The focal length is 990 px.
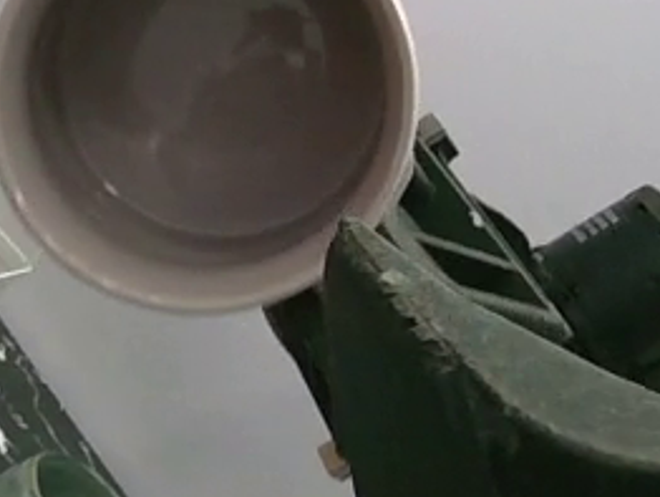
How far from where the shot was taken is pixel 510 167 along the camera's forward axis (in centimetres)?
75.4

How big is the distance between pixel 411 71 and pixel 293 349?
0.135m

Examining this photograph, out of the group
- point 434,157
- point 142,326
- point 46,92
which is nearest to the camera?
point 46,92

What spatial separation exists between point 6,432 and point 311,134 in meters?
0.525

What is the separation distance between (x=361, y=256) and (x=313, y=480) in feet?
2.125

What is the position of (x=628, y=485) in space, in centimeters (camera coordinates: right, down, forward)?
(1.5, 1.2, 5.7)

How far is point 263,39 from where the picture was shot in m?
0.230

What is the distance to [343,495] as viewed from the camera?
0.749 m

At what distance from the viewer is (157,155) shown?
234 millimetres

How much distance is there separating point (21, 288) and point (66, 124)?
64.3 centimetres

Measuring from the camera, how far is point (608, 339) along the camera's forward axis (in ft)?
1.171

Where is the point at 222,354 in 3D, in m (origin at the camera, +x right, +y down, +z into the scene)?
(-0.085, 0.082, 0.786)

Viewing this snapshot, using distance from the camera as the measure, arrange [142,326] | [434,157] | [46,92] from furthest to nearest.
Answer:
1. [142,326]
2. [434,157]
3. [46,92]

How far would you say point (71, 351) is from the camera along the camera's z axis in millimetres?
818

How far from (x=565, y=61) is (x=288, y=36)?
21.84 inches

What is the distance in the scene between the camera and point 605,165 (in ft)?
2.406

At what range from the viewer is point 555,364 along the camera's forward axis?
3.86 inches

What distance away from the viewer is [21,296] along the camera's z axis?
2.718 feet

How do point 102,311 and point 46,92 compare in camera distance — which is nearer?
point 46,92

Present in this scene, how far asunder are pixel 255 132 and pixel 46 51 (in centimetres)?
5.2

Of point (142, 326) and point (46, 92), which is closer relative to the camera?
point (46, 92)

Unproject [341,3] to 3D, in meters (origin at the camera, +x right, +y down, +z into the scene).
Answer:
(0.003, -0.055, 0.221)
